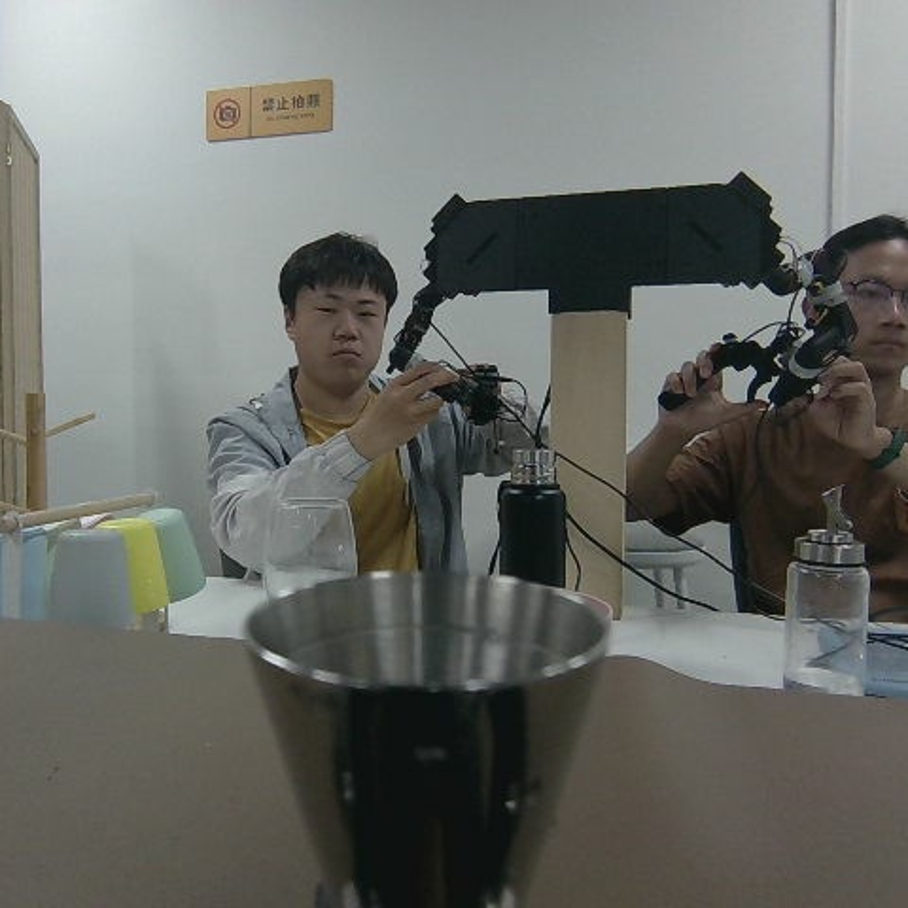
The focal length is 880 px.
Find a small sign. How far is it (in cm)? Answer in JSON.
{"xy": [286, 108], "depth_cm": 258.3}
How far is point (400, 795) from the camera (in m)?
0.207
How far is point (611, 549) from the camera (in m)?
1.121
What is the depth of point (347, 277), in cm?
134.8
